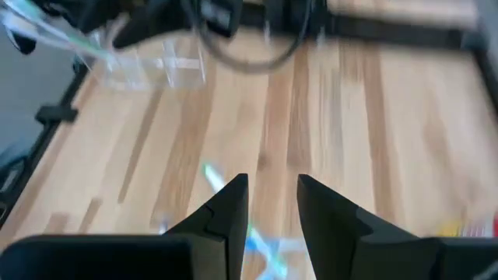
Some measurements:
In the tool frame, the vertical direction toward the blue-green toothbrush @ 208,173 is down.
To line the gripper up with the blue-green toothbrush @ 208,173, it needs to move 0.07 m left.
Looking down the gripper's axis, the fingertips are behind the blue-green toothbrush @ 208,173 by 0.23 m.
